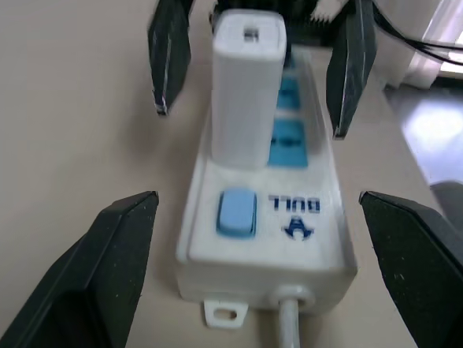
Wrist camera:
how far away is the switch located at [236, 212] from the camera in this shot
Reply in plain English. Close to 9.8 centimeters.
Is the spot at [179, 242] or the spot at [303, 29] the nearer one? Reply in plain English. The spot at [179, 242] is closer.
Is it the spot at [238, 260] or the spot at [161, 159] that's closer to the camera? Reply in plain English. The spot at [238, 260].
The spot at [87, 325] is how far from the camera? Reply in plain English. Around 6.1 centimeters.
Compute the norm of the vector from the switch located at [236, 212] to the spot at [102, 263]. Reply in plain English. Best guess: 4.6 centimeters.
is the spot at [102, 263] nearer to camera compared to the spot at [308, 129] Yes.
